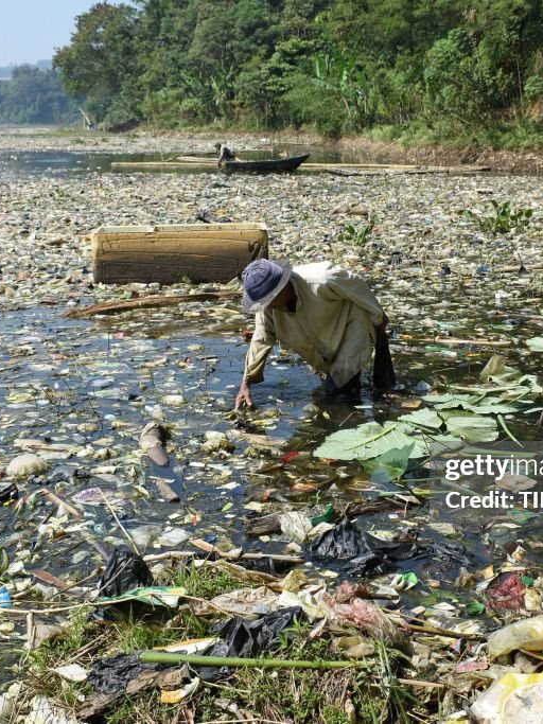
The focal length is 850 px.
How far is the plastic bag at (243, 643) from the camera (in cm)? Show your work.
Endpoints: (196, 669), (301, 611)
Actual span ≈ 40.9 cm
Span in pixels = √((301 − 196)² + (669 − 611)²) = 120 px
Depth = focal length × actual span / span in pixels = 850 × 40.9 / 120 = 289.7 cm
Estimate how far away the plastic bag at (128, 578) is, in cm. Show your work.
Endpoints: (124, 545), (124, 618)
Actual span ≈ 27.2 cm
Span in pixels = 618 − 545 = 73 px
Depth = focal length × actual span / span in pixels = 850 × 27.2 / 73 = 316.7 cm
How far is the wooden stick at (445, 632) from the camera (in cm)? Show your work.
Endpoints: (407, 626), (481, 639)
Actual span ≈ 26.4 cm
Span in pixels = √((481 − 407)² + (639 − 626)²) = 75 px
Depth = focal length × actual span / span in pixels = 850 × 26.4 / 75 = 299.2 cm
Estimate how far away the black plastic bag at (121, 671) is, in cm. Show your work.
Endpoints: (93, 688), (139, 657)
Actual span ≈ 18.4 cm
Span in pixels = √((139 − 93)² + (688 − 657)²) = 55 px
Depth = focal length × actual span / span in pixels = 850 × 18.4 / 55 = 284.4 cm
